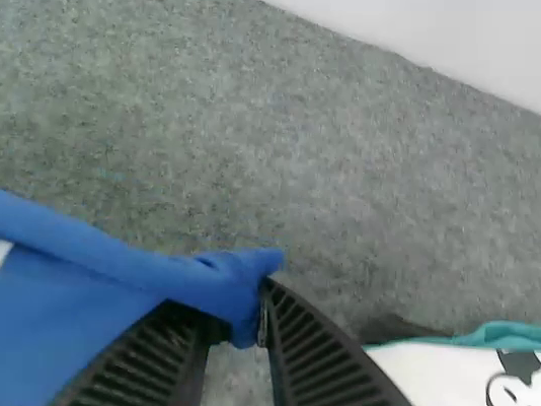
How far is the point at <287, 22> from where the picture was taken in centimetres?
44.9 centimeters
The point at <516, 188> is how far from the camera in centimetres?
43.3 centimeters
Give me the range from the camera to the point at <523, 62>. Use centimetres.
44.7 centimeters
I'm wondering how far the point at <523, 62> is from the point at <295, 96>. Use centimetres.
23.0 centimeters
